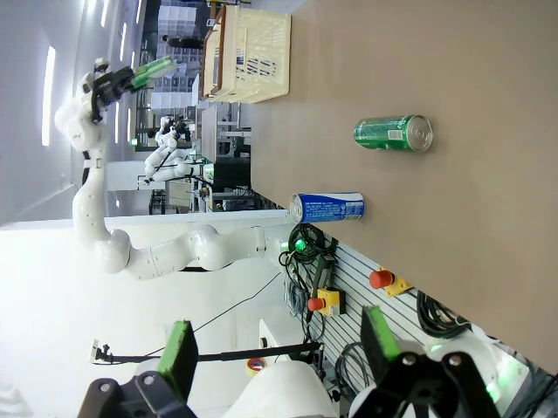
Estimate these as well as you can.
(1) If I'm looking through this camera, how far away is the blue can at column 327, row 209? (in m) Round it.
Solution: 0.54
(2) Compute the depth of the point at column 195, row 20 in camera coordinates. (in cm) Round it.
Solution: 507
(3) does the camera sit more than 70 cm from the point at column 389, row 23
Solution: No.
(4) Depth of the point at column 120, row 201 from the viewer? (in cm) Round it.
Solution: 542
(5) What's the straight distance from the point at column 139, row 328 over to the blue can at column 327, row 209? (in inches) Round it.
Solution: 69
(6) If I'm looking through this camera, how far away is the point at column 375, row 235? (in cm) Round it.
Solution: 55
